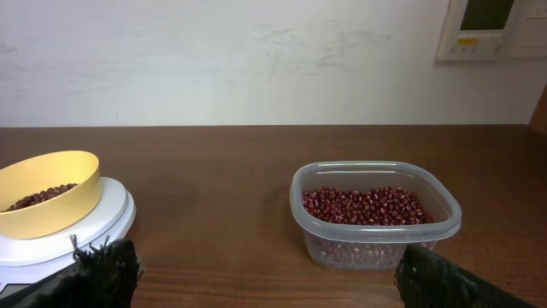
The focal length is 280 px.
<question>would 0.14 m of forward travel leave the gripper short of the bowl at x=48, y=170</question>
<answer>yes</answer>
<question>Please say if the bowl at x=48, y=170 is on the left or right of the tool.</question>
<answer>left</answer>
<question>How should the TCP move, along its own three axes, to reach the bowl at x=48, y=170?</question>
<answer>left by 0.283 m, down by 0.093 m and forward by 0.233 m</answer>
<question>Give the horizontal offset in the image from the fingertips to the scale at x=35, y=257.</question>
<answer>left by 0.233 m</answer>
